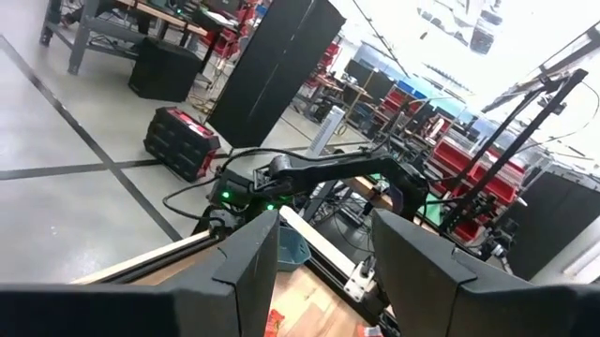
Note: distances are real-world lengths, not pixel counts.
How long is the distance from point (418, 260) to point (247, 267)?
4.1 cm

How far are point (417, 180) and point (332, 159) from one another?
0.17 metres

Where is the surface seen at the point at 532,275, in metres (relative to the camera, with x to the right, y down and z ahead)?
(3.222, 1.457, 4.189)

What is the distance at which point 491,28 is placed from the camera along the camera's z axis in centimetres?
437.0

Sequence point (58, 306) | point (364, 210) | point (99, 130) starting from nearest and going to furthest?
point (58, 306), point (99, 130), point (364, 210)

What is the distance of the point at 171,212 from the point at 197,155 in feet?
1.73

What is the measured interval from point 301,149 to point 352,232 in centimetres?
191.7

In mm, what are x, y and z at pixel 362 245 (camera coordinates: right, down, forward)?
(533, 657, 2682)

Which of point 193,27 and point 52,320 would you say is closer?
point 52,320

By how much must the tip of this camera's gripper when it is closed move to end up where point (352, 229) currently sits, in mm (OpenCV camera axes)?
(458, 528, 2737)

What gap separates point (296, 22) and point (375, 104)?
258.8 centimetres

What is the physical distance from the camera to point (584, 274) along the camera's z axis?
386.0 centimetres

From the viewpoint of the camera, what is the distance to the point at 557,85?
5.852ft

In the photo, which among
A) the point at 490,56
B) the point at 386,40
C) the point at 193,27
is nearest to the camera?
the point at 193,27

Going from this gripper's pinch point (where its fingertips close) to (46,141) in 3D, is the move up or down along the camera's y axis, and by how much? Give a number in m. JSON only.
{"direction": "up", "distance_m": 0.213}

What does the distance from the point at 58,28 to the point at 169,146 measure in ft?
6.43

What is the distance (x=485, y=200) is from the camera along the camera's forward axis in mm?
2332

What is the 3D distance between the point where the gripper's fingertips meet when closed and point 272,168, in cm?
45.4

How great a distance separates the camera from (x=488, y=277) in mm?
61

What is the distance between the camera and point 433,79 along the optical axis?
16.072ft

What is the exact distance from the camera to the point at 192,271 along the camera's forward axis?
0.204 feet

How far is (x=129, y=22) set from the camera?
10.478ft

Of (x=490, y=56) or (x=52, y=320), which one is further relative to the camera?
(x=490, y=56)

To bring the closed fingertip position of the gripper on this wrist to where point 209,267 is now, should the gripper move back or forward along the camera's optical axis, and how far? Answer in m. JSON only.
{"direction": "back", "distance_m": 0.046}

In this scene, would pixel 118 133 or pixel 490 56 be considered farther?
pixel 490 56

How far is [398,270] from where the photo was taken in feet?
0.28

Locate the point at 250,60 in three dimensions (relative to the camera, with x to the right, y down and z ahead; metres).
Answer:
(-0.519, -1.127, 3.070)
